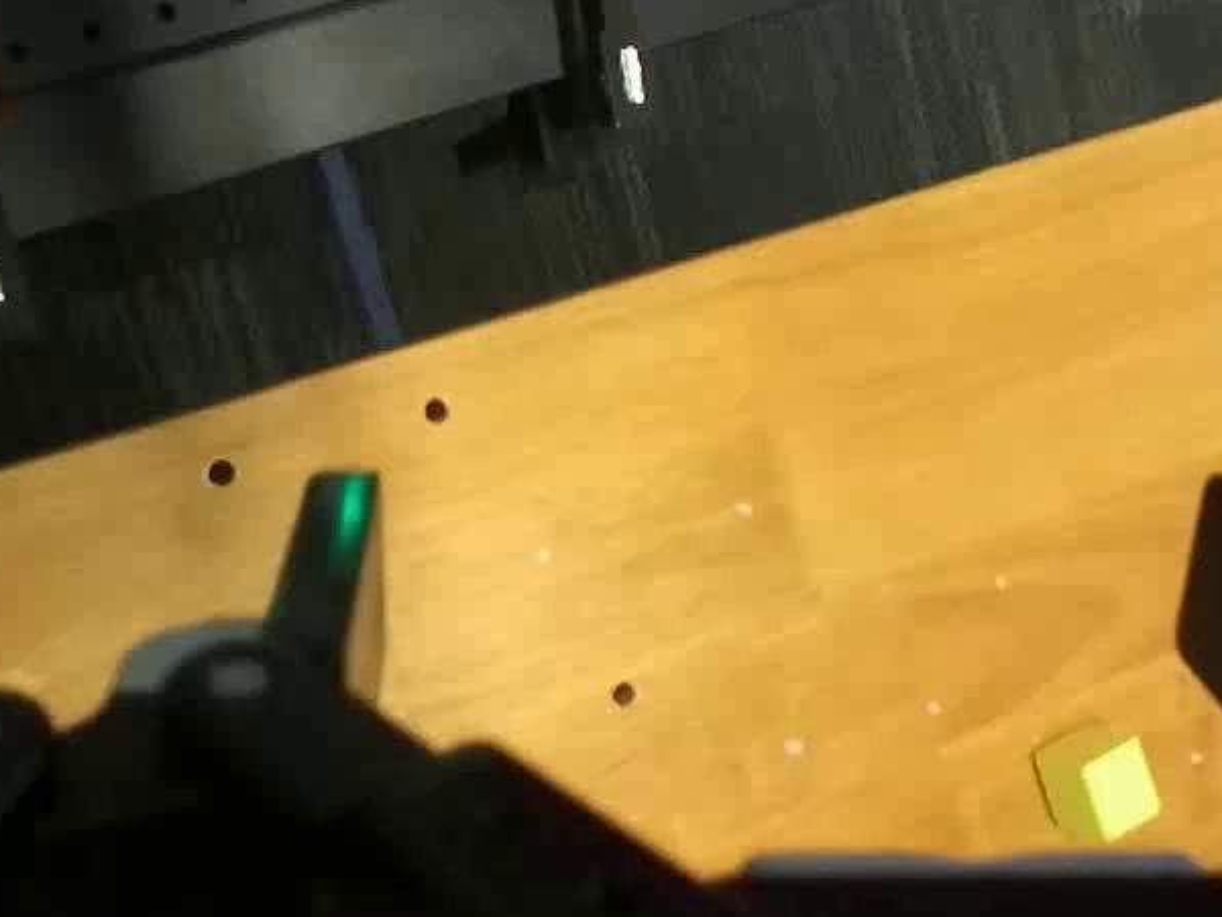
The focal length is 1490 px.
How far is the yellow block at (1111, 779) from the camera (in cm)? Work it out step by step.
Real span ≈ 4.7 cm
Endpoints: (1046, 803), (1149, 766)
Apparent span = √((1149 − 1046)² + (803 − 766)²) = 109 px
Distance from the camera = focal length × real span / apparent span = 1490 × 4.7 / 109 = 64.2 cm
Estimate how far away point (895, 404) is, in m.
0.614
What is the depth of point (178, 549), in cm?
54.3
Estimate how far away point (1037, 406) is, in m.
0.630
